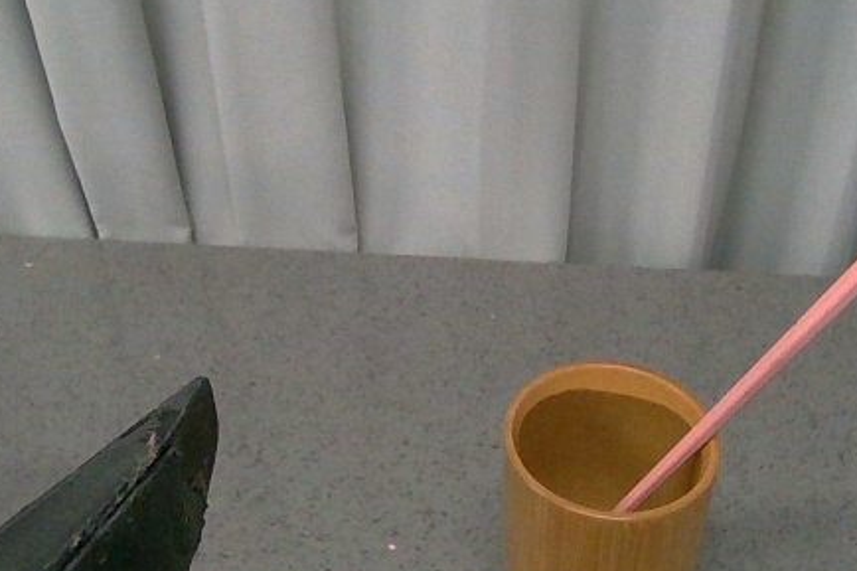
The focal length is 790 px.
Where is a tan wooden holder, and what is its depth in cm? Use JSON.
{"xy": [609, 524], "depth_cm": 27.8}
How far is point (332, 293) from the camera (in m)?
0.603
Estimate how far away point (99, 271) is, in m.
0.627
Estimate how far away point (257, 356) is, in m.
0.541
